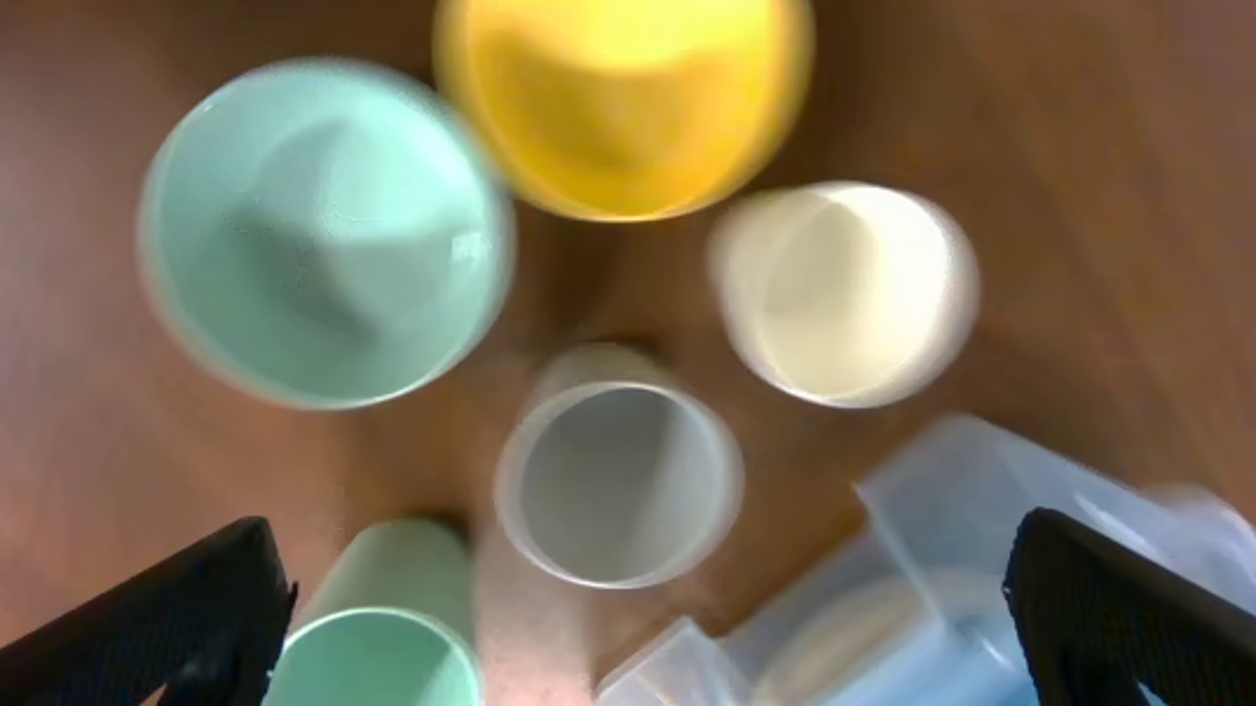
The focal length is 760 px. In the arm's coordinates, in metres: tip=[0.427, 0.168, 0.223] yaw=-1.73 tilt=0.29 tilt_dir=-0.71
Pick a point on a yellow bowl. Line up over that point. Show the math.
Yellow bowl: pixel (624, 15)
Spot straight below the gripper: (570, 252)
Gap right in the picture: about 0.022 m
Gap up in the picture: about 0.095 m
Picture right, in the arm's axes = (cos(yaw), sin(yaw)) = (cos(-1.73), sin(-1.73)) = (-0.159, -0.987)
Picture up, in the arm's axes = (-sin(yaw), cos(yaw)) = (0.987, -0.159)
Move = gap right * picture right + gap up * picture up = 0.022 * (-0.159, -0.987) + 0.095 * (0.987, -0.159) = (0.090, -0.037) m
New position = tip + move = (0.427, 0.168) + (0.090, -0.037) = (0.517, 0.131) m
Distance to move = sqrt(0.090^2 + (-0.037)^2) = 0.097 m
Lined up to begin with (within 0.02 m)? 0.097 >= 0.02, so no
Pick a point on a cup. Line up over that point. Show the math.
Cup: pixel (844, 263)
Spot straight below the gripper: (570, 252)
Gap right in the picture: about 0.117 m
Gap up in the picture: about -0.005 m
Picture right, in the arm's axes = (cos(yaw), sin(yaw)) = (cos(-1.73), sin(-1.73)) = (-0.159, -0.987)
Picture up, in the arm's axes = (-sin(yaw), cos(yaw)) = (0.987, -0.159)
Move = gap right * picture right + gap up * picture up = 0.117 * (-0.159, -0.987) + (-0.005) * (0.987, -0.159) = (-0.024, -0.115) m
New position = tip + move = (0.427, 0.168) + (-0.024, -0.115) = (0.403, 0.053) m
Distance to move = sqrt((-0.024)^2 + (-0.115)^2) = 0.117 m
Lined up to begin with (within 0.02 m)? 0.117 >= 0.02, so no
